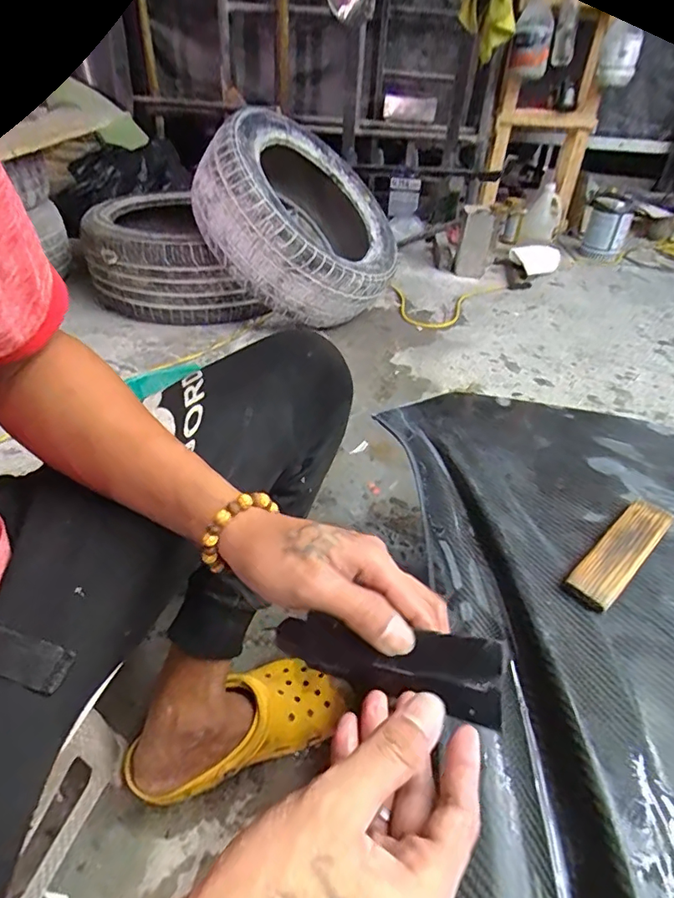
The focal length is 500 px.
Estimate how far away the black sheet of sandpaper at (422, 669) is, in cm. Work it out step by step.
Endpoints: (275, 629), (501, 689)
True size ≈ 13.8 cm
Size in pixels = sqrt((501 - 275)^2 + (689 - 629)^2) = 234 px
Depth = focal length * true size / size in pixels = 500 * 13.8 / 234 = 29.5 cm
